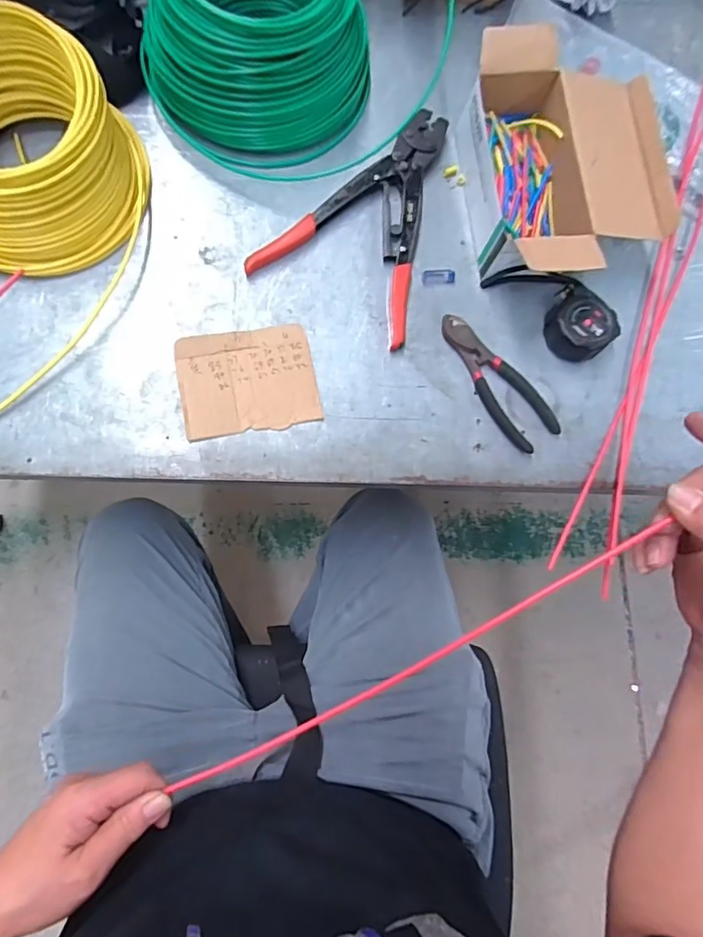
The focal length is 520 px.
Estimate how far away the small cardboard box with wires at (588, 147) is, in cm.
53.4
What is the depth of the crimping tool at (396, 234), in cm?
54.8
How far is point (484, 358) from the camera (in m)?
0.522
